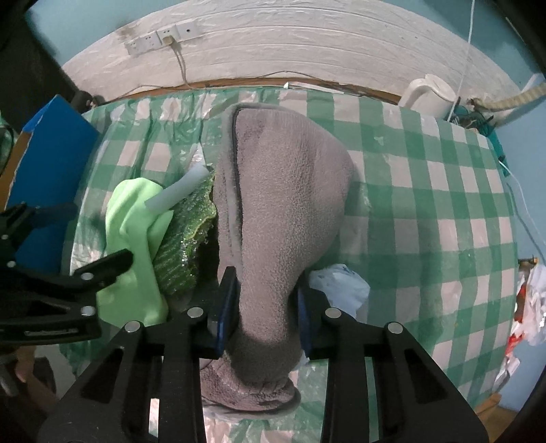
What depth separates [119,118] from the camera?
21.9 centimetres

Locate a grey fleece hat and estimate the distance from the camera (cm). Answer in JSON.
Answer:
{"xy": [286, 191], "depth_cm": 10.9}

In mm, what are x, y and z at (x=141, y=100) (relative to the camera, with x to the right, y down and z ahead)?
(-170, -167, 221)

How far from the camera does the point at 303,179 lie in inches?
4.50

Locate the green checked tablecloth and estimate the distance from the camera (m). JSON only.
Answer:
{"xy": [426, 204], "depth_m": 0.176}

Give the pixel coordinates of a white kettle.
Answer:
(430,95)

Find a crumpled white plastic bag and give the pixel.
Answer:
[341, 286]

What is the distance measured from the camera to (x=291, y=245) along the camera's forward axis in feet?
0.334

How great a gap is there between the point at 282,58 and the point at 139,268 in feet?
2.491

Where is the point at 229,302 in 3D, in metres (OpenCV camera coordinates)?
(-0.015, 0.035, 0.085)

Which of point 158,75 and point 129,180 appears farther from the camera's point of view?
point 158,75

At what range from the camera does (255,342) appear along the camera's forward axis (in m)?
0.086

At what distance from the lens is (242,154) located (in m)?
0.122

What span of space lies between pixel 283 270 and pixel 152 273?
0.138 meters

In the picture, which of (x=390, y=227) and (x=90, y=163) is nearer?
(x=390, y=227)

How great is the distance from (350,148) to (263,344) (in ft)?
0.631

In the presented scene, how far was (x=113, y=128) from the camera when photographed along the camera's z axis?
0.215m

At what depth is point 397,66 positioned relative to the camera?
469mm

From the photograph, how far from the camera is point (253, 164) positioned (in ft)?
0.386

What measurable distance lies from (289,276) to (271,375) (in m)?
0.052

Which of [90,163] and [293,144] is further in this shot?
[90,163]
